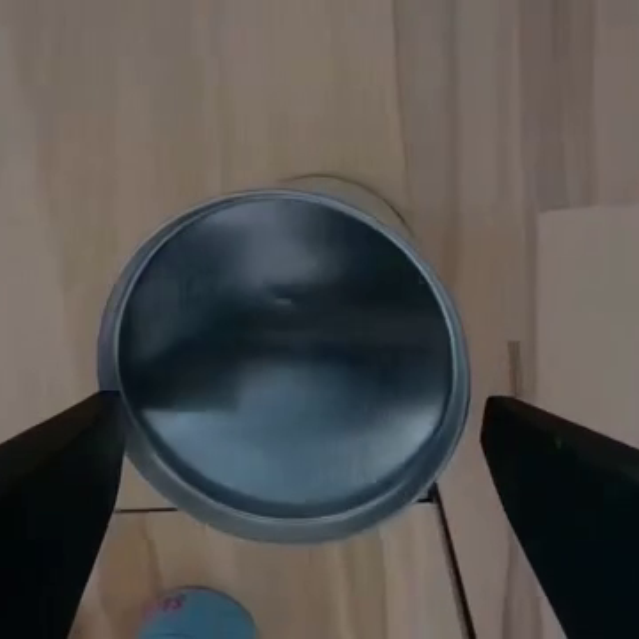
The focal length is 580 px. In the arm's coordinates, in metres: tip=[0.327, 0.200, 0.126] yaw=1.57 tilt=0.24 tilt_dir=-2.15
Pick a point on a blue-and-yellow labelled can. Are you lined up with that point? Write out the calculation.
Blue-and-yellow labelled can: pixel (194, 613)
Going straight down, the gripper lands at: (358, 300)
Gap right in the picture: about -0.075 m
Gap up in the picture: about -0.155 m
Picture right, in the arm's axes = (cos(yaw), sin(yaw)) = (cos(1.57), sin(1.57)) = (0.001, 1.000)
Picture up, in the arm's axes = (-sin(yaw), cos(yaw)) = (-1.000, 0.001)
Move = gap right * picture right + gap up * picture up = -0.075 * (0.001, 1.000) + (-0.155) * (-1.000, 0.001) = (0.155, -0.075) m
New position = tip + move = (0.327, 0.200) + (0.155, -0.075) = (0.482, 0.125) m
Distance to move = sqrt(0.155^2 + (-0.075)^2) = 0.172 m
Lined up (within 0.02 m)? 0.172 >= 0.02, so no
